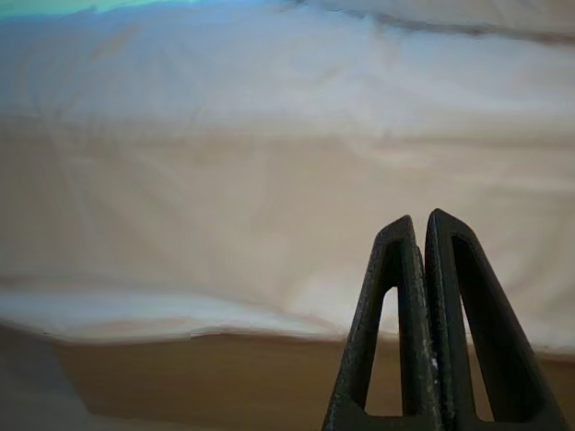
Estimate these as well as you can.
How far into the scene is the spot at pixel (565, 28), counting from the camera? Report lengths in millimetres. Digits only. 497
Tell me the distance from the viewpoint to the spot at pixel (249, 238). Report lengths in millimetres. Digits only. 606
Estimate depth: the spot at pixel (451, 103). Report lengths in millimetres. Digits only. 507
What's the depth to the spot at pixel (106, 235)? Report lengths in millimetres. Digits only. 666
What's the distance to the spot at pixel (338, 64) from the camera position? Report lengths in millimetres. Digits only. 571
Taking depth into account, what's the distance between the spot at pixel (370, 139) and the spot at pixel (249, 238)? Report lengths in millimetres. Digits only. 161
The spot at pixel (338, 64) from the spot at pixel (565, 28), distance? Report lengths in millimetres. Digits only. 201
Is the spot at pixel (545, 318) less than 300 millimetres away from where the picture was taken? No.
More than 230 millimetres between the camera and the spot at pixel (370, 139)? Yes.
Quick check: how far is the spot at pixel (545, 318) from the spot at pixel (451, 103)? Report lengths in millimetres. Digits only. 225
